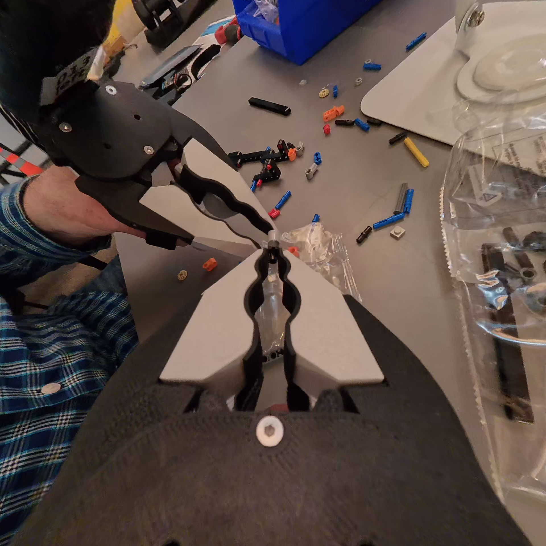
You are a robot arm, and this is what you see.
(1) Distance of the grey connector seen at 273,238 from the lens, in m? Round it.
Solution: about 0.14 metres
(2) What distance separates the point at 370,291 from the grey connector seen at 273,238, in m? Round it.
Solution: about 0.09 metres
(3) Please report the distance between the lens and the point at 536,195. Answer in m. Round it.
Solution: about 0.15 metres
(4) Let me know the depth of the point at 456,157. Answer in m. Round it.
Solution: about 0.18 metres
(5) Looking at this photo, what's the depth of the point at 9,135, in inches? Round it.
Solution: about 103 inches
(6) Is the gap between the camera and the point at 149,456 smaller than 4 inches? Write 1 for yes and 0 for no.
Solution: 1
